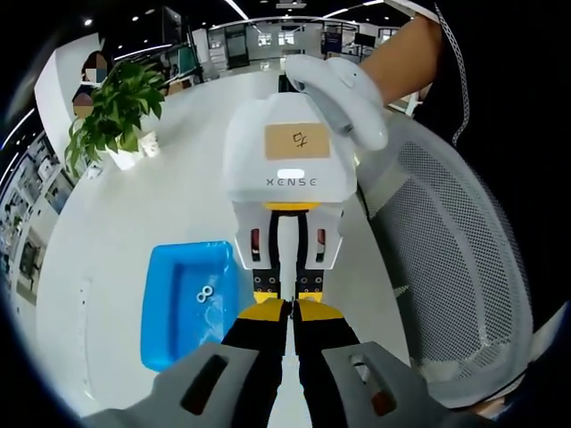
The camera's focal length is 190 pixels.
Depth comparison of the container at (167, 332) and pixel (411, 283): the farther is pixel (411, 283).
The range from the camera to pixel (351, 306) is 8 inches.
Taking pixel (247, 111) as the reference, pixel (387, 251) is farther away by 8 inches.
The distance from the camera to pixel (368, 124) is 3 inches.
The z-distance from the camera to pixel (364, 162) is 13 inches.
